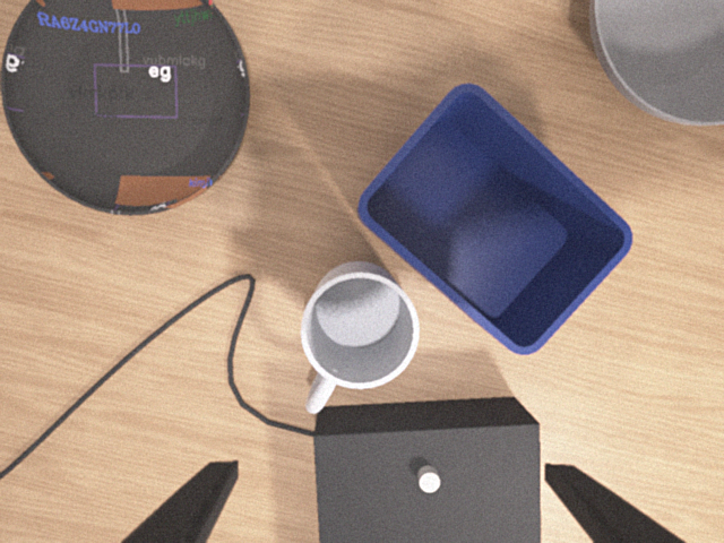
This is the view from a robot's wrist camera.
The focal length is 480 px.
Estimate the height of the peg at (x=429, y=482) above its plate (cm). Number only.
1

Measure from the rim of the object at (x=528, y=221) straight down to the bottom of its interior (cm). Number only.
8

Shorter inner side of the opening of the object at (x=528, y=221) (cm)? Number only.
9

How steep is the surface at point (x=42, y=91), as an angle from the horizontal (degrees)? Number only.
25

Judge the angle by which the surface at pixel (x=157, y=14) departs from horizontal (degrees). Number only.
22

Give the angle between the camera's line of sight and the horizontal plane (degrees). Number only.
84

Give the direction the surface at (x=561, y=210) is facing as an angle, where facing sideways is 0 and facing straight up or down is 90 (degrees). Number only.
0

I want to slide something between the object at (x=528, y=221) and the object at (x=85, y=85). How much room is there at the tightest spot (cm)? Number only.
9

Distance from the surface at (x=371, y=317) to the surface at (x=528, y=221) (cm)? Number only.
14

